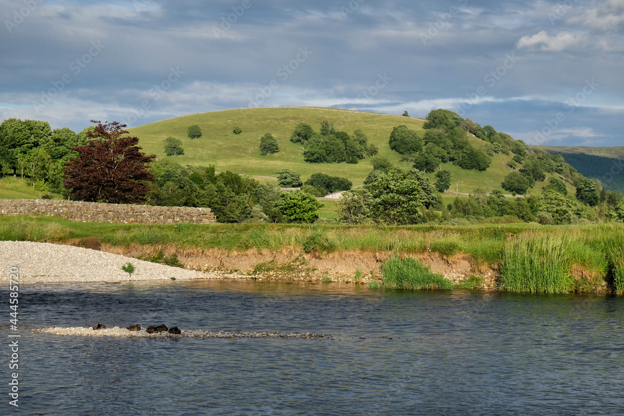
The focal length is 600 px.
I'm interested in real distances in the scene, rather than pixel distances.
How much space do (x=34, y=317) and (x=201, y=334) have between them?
752 cm

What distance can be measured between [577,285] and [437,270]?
7573mm

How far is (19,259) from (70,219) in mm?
19393

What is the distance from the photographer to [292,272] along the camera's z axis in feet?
125

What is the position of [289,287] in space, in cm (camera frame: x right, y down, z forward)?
(-130, 452, 3434)

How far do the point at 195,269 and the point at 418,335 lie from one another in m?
21.8

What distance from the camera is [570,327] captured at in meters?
22.9

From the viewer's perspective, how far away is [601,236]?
34594 mm

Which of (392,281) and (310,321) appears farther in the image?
(392,281)

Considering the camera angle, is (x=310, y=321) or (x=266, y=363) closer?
(x=266, y=363)

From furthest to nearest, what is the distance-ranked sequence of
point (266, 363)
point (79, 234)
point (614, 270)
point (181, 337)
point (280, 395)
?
point (79, 234)
point (614, 270)
point (181, 337)
point (266, 363)
point (280, 395)

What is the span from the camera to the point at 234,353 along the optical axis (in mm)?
18922

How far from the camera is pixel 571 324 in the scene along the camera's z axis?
2342cm

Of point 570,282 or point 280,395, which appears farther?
point 570,282

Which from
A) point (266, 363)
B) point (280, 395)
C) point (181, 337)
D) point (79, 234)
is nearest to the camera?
point (280, 395)

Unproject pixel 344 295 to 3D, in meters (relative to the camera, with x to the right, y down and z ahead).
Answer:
(1.66, 4.51, 31.08)

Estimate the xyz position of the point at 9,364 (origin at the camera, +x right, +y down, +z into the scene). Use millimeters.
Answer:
(-8623, 4458, 17125)

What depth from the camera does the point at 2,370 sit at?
54.1 ft

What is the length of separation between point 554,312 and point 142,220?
4139 cm

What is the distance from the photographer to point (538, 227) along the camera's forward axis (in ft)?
129

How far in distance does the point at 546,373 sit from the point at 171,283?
23.7m

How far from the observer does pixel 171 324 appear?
23.4 m

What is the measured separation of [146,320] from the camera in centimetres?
2412
